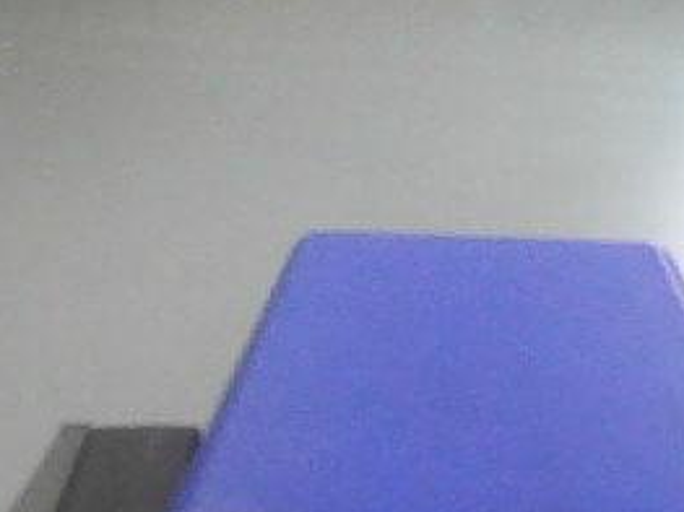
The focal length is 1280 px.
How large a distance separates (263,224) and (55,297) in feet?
1.11

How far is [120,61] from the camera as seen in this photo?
8.479ft

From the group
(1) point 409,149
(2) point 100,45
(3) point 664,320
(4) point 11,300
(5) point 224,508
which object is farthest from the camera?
(2) point 100,45

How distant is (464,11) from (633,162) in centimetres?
72.9

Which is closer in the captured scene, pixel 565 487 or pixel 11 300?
pixel 565 487

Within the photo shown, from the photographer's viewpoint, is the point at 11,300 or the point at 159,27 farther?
the point at 159,27

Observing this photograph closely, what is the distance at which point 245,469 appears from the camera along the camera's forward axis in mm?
83

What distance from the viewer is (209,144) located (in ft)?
7.52

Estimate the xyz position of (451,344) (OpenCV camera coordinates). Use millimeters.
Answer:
(8, 7, 97)

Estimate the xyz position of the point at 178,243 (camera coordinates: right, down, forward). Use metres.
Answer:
(-0.249, -0.022, 2.019)

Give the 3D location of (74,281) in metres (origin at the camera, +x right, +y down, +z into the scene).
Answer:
(-0.386, 0.035, 1.936)

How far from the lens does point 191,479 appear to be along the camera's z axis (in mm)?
84

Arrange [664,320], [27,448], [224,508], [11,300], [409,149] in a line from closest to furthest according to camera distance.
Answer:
1. [224,508]
2. [664,320]
3. [27,448]
4. [11,300]
5. [409,149]

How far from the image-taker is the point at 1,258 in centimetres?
199.1

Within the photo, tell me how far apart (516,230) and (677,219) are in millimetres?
270

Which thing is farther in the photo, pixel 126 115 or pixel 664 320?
pixel 126 115

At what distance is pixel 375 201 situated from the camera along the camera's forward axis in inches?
83.28

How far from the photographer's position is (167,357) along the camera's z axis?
5.833 feet

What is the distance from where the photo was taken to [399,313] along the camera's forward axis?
3.98 inches

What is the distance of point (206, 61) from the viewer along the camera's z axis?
2583 mm

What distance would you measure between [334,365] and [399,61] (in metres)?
2.52

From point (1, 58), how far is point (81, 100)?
262 millimetres

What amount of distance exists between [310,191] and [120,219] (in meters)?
0.31
